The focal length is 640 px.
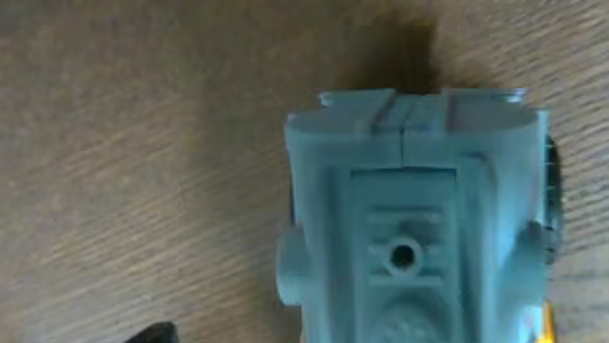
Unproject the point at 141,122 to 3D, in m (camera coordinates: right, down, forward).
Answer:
(-0.044, -0.014, 0.187)

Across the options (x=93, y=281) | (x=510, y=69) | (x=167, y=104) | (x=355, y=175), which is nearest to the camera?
(x=355, y=175)

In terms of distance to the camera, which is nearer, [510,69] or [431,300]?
[431,300]

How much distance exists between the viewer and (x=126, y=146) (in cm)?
19.0

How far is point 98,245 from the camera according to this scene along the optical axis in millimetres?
201

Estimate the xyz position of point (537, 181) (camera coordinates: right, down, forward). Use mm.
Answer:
(42, 2, 109)

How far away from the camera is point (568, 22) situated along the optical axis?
0.494 ft

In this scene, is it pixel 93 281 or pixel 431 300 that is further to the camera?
pixel 93 281

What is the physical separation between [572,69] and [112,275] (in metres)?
0.145

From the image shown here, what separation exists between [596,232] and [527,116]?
0.072 m

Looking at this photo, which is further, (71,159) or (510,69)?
(71,159)

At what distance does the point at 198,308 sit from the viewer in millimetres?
199

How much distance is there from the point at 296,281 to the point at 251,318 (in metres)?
0.087

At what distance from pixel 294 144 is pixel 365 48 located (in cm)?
6.4

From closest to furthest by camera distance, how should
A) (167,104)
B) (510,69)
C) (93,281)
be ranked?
(510,69)
(167,104)
(93,281)

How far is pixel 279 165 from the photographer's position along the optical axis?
181 mm

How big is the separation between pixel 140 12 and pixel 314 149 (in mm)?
93

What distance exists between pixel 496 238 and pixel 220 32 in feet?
0.332

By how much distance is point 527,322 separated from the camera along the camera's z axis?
109 mm

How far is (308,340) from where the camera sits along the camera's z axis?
11.8 cm

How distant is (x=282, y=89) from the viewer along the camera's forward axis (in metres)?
0.174

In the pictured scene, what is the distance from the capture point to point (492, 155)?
0.330ft

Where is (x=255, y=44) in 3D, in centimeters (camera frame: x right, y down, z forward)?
(-1.2, -3.4, 17.3)
